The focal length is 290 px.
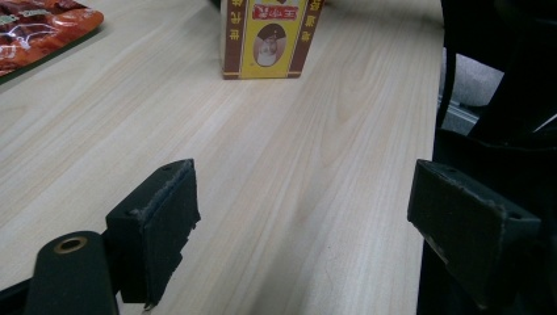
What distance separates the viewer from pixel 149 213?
65 millimetres

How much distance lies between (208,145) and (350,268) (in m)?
0.105

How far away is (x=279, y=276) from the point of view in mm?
137

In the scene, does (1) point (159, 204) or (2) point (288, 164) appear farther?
(2) point (288, 164)

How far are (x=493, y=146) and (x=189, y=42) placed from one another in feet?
0.988

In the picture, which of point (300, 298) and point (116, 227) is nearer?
point (116, 227)

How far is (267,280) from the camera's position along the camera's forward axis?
5.32 inches

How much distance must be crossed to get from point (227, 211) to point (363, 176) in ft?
0.286

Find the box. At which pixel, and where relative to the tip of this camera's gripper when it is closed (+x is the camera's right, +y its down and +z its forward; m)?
[271, 38], offset (-0.014, -0.087, 0.076)

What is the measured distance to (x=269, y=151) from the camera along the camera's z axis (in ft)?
0.580

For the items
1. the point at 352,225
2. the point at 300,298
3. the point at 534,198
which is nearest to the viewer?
the point at 300,298

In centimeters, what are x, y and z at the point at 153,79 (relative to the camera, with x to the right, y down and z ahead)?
(-8.4, -5.3, 19.1)

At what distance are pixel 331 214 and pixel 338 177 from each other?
0.025 m

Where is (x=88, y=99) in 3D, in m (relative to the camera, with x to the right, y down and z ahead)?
(-0.115, -0.036, 0.172)

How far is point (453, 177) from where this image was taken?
7.9 cm

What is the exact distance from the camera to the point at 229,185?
0.158 meters

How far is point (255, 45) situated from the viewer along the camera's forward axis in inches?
7.48

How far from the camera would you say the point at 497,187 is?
10.69 inches
